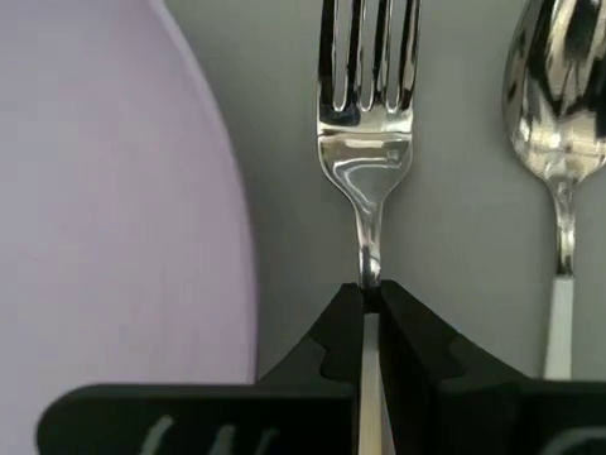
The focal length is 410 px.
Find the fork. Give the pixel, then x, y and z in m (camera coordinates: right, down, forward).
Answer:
[368, 138], at (0.018, -0.024, 0.111)

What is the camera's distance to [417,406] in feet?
0.206

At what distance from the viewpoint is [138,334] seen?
0.135 meters

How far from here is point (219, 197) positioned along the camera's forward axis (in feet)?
0.415

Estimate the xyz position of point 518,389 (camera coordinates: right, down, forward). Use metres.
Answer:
(0.019, 0.015, 0.035)

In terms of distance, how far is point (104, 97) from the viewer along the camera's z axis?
136mm

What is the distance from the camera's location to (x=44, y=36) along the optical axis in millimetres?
139

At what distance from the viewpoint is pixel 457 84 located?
11.3 centimetres

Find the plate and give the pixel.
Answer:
[70, 190]

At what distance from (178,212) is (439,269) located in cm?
8.1

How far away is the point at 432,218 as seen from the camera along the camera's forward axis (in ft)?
0.380

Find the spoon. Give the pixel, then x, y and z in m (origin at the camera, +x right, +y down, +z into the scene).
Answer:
[577,114], at (0.069, -0.028, 0.099)

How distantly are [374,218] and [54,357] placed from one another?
0.122m

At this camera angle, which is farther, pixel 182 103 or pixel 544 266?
pixel 182 103

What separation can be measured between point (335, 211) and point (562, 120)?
0.212 ft

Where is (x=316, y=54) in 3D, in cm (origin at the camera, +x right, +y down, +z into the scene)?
(0.4, -5.2, 12.3)

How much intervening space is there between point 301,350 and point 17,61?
0.144 m

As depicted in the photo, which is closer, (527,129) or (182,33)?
(527,129)

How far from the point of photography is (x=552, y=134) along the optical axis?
3.98 inches
